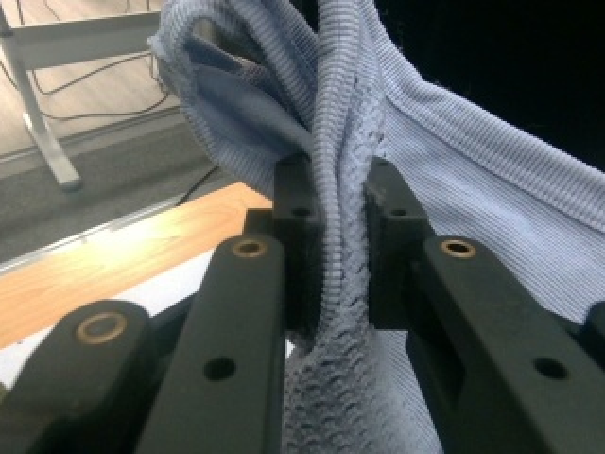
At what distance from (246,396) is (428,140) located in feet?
0.406

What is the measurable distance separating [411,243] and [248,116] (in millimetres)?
71

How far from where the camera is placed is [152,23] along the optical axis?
1.661 meters

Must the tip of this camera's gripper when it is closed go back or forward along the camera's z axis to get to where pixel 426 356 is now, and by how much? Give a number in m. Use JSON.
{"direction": "back", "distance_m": 0.028}

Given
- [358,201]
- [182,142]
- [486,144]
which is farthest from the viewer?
[182,142]

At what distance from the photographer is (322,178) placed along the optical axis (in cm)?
9.7

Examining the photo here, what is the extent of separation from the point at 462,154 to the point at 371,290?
0.266 ft

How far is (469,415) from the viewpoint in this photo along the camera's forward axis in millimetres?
62

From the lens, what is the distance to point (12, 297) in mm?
389

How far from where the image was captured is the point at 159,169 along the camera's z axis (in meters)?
1.574

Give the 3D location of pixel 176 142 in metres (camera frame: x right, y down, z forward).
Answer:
(-0.523, -0.351, 1.707)

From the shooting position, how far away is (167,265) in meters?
0.442

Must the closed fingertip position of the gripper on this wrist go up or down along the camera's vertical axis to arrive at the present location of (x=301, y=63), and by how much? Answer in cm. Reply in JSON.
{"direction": "up", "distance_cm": 4.3}

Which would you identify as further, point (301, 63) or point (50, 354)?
point (301, 63)

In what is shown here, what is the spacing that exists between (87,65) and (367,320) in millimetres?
2363

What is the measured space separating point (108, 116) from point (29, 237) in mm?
721

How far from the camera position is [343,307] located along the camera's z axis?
90 mm

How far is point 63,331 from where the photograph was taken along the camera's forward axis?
61mm

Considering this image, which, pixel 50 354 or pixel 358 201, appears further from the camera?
pixel 358 201

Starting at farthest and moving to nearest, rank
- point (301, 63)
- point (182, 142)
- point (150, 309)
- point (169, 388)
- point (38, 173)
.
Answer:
point (182, 142)
point (38, 173)
point (150, 309)
point (301, 63)
point (169, 388)

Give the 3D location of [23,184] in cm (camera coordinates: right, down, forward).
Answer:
(-95.6, -14.6, 139.7)

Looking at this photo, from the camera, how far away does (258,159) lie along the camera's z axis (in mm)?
135

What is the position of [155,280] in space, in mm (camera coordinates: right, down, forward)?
(-144, 53, 402)

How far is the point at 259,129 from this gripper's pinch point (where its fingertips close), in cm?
4.0

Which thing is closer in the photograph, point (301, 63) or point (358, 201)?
point (358, 201)

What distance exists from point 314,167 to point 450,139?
7.4 centimetres

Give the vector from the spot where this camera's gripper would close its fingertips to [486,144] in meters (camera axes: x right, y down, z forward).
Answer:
(0.062, -0.025, 0.040)
